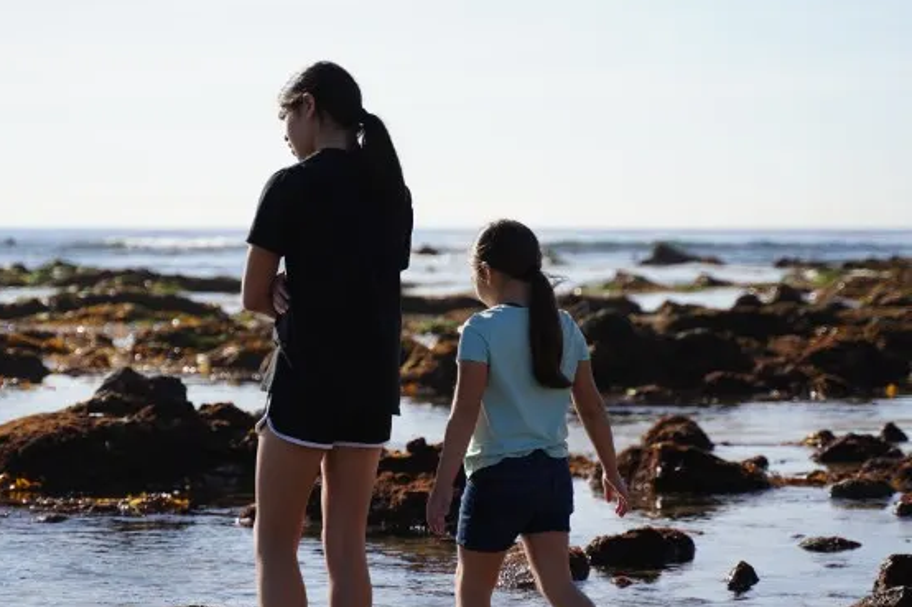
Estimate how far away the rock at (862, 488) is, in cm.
1100.0
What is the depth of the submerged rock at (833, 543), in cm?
913.3
